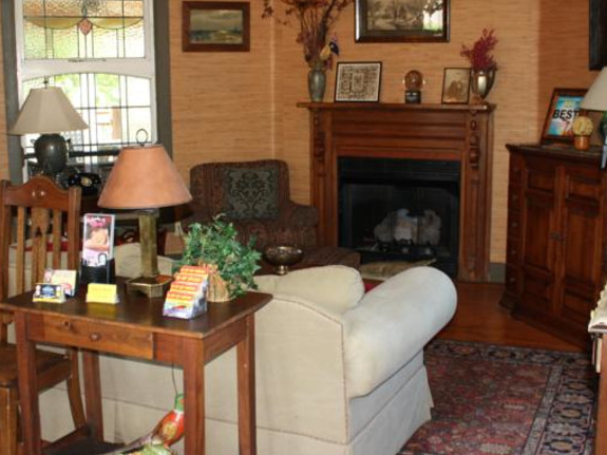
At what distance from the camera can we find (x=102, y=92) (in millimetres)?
7414

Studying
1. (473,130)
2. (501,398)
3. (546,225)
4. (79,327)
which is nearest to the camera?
(79,327)

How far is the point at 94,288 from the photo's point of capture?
133 inches

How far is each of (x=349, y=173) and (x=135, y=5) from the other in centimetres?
216

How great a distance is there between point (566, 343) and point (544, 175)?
3.43ft

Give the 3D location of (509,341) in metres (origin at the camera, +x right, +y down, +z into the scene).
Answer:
(1.24, 0.69, 5.72)

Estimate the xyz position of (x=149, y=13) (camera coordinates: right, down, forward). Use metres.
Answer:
(-1.22, -1.70, 7.41)

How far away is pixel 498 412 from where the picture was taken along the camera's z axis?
4593mm

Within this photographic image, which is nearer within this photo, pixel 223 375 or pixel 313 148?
pixel 223 375

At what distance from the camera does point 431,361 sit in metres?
5.30

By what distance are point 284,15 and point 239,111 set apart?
0.87 m

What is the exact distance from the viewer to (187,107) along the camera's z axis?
7.58 m

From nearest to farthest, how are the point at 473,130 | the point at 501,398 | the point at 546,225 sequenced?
the point at 501,398, the point at 546,225, the point at 473,130

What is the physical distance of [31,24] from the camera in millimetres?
7103

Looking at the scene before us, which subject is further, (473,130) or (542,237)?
(473,130)

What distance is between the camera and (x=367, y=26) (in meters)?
7.38

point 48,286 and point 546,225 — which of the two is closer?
point 48,286

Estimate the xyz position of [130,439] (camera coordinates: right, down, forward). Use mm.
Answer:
(-732, 897, 3973)

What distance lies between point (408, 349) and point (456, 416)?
3.07 ft

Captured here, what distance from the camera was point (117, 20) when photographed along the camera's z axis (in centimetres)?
735

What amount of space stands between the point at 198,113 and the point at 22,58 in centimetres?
144

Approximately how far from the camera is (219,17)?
7538 mm

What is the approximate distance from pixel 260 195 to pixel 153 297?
13.0ft
